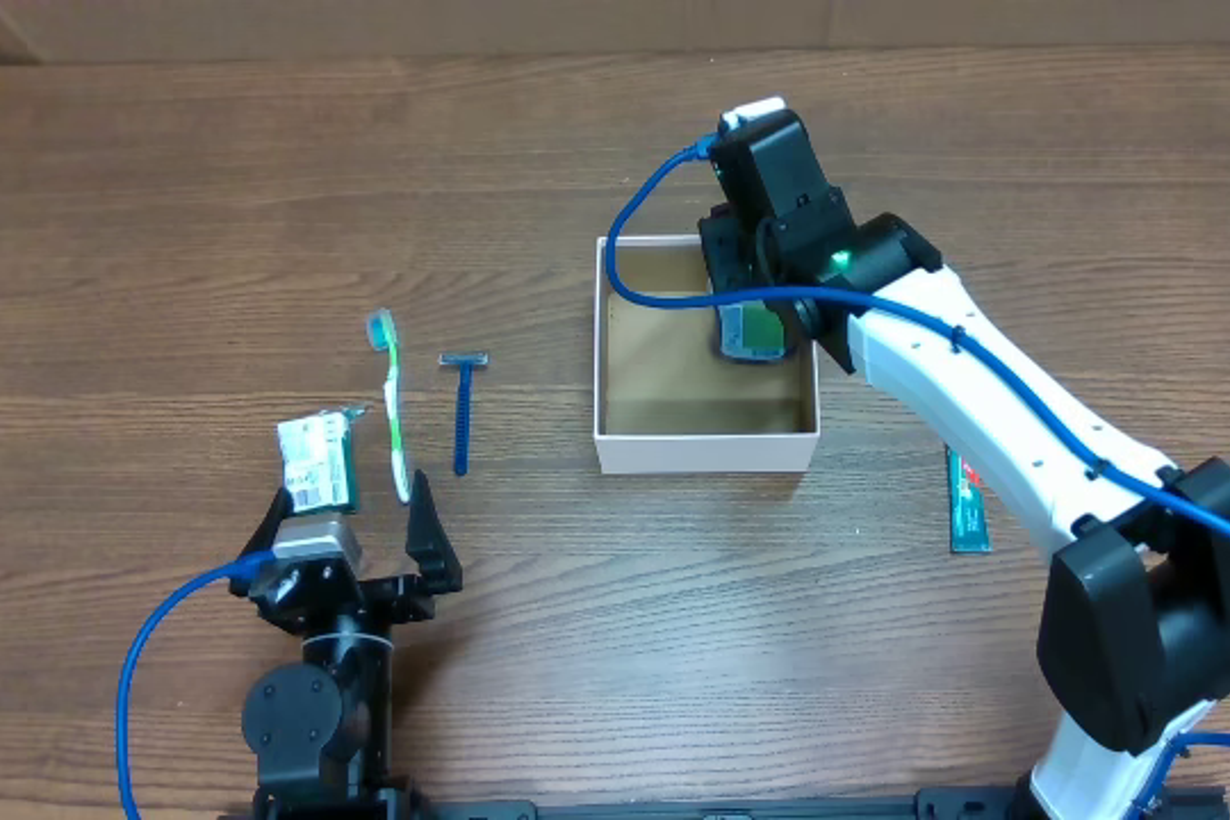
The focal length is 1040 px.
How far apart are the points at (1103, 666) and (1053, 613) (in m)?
0.032
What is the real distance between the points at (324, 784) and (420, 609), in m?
0.156
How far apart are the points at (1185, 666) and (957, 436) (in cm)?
15.0
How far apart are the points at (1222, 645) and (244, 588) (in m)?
0.590
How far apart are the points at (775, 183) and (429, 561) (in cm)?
34.1
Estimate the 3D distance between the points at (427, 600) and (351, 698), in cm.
12.1
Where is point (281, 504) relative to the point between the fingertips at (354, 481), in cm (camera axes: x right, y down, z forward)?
-4.7, 1.5, -1.5
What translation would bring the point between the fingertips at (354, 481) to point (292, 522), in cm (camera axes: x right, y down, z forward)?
-4.5, 3.0, 0.1
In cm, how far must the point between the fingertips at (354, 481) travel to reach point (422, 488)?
5.7
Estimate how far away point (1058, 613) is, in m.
0.477
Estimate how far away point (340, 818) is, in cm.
63.3
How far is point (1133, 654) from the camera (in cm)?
45.8
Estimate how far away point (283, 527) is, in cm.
75.1
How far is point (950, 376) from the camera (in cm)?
52.6
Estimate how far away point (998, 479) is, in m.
0.519
